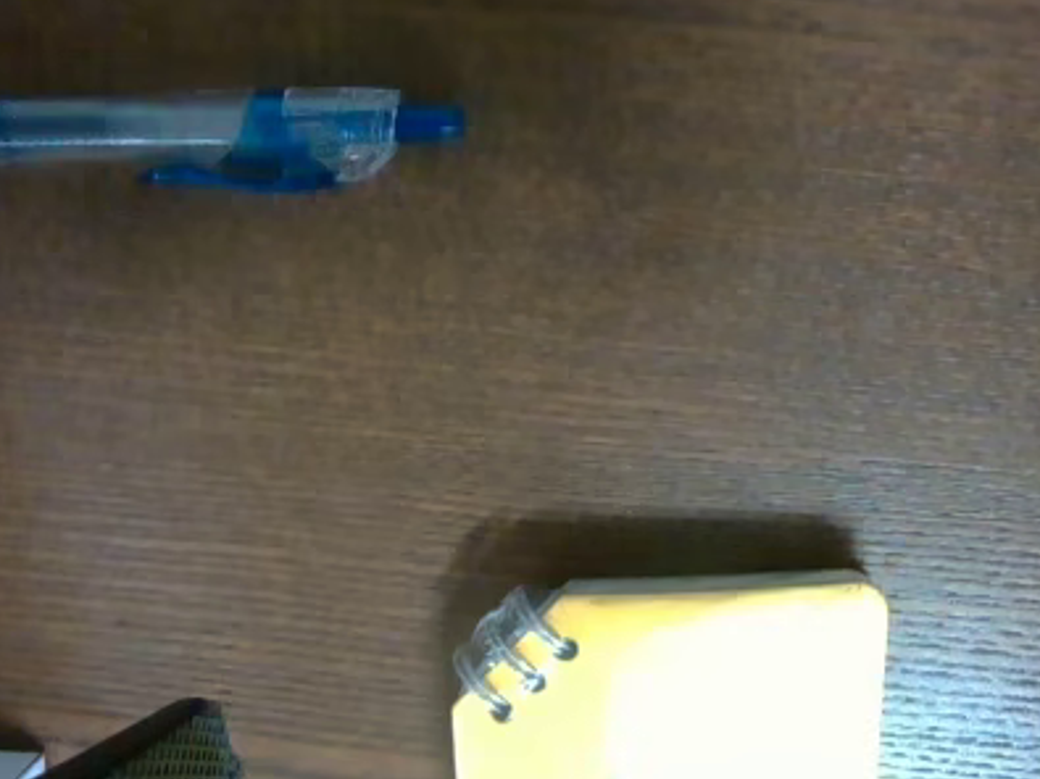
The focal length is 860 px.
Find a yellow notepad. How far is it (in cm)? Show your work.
Position in the image: (667, 709)
Edge pixels: (456, 745), (878, 735)
Apparent size = sqrt((878 - 456)^2 + (745 - 735)^2) = 422 px
Actual size ≈ 7.8 cm
Depth = focal length * actual size / apparent size = 860 * 7.8 / 422 = 15.9 cm
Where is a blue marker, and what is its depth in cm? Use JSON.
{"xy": [269, 140], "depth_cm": 13.9}
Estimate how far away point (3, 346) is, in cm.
15.3
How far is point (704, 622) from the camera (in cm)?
15.2
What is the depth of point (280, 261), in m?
0.152
